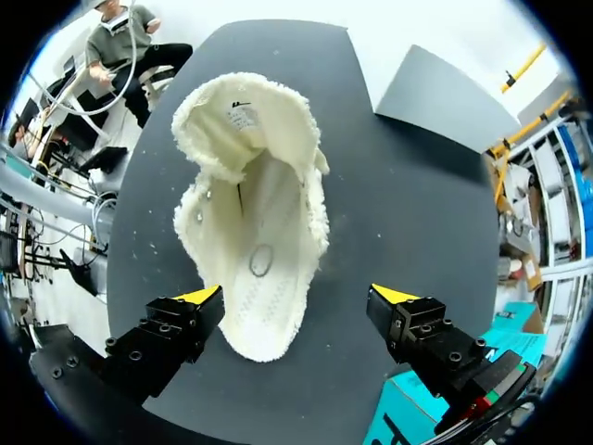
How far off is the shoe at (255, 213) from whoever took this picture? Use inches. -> 7.9 in
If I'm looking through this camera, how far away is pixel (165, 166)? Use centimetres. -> 21.6 cm
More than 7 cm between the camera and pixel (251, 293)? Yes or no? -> Yes
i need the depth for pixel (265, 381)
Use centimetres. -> 16.9 cm
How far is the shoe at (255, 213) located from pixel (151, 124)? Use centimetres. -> 25.3 cm
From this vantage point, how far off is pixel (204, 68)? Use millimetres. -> 267 mm
